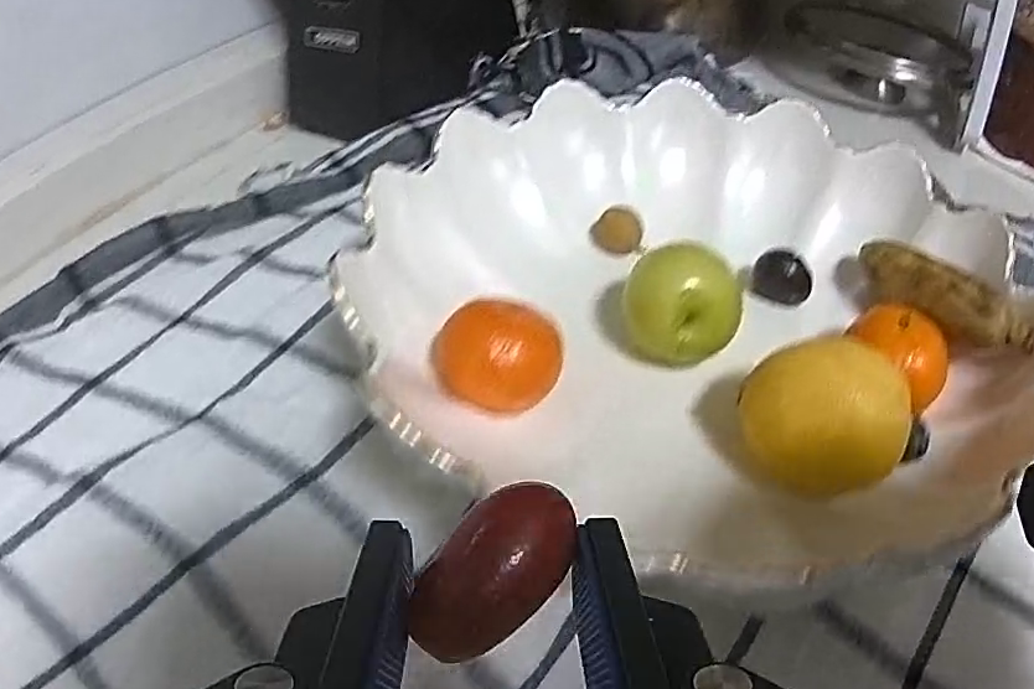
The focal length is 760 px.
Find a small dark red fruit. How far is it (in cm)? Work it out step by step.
Position in the image: (495, 589)
Edges: (424, 652), (562, 493)
Size in pixels = sqrt((562 - 424)^2 + (652 - 493)^2) = 211 px
Real size: about 3.4 cm
Depth = focal length * real size / size in pixels = 760 * 3.4 / 211 = 12.2 cm
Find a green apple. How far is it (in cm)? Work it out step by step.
Position in the image: (681, 301)
Edges: (680, 242), (680, 367)
Size in pixels = 367 - 242 = 125 px
Real size: about 4.9 cm
Depth = focal length * real size / size in pixels = 760 * 4.9 / 125 = 29.8 cm
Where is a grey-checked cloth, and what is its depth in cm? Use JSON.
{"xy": [30, 500], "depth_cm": 26.4}
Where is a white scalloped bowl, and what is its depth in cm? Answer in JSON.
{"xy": [675, 165], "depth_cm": 37.5}
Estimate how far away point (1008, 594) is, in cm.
22.8
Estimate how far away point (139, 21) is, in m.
0.40
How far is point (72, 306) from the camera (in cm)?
34.9
